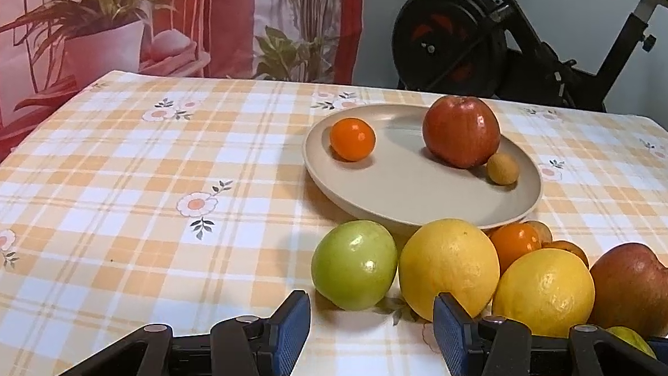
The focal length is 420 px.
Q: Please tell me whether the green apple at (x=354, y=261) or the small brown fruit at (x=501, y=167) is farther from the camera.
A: the small brown fruit
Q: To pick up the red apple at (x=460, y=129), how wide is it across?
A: 0.068m
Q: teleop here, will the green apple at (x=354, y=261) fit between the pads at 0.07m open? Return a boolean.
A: true
